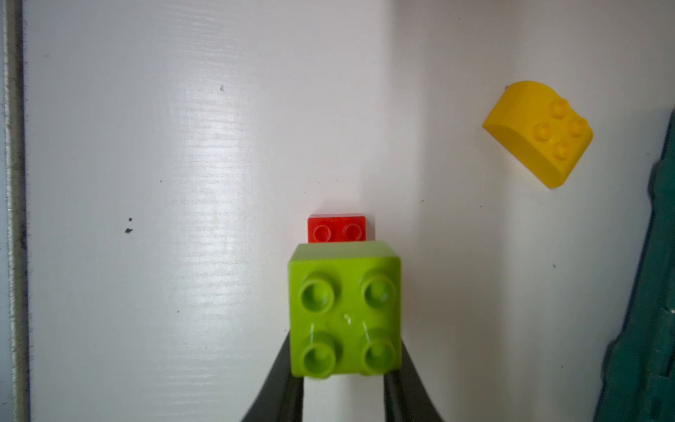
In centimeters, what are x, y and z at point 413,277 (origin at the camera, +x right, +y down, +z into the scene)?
(4.5, 4.2, 15.2)

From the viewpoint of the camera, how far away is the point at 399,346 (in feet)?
0.23

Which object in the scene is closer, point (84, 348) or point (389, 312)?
point (389, 312)

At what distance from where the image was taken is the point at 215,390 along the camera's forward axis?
141 millimetres

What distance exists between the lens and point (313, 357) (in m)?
0.07

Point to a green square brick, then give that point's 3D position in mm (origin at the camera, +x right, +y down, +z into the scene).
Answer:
(345, 311), at (1, 27, 66)

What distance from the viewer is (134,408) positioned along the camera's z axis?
13.6cm

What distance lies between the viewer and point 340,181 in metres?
0.14

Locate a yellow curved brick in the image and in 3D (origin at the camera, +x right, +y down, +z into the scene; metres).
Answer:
(537, 135), at (0.110, -0.038, 0.134)

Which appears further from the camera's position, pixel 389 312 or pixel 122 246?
pixel 122 246

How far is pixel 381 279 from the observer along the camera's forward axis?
0.07m

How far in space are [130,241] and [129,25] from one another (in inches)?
4.26

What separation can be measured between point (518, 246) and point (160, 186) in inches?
8.92

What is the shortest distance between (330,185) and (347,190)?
0.01 meters

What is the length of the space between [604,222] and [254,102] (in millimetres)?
249

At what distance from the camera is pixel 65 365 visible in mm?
131

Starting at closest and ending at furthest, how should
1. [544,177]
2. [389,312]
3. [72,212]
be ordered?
[389,312] → [72,212] → [544,177]

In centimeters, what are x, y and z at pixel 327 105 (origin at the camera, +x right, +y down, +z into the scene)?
(-0.9, -5.6, 14.0)

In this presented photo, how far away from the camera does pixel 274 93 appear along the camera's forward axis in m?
0.14
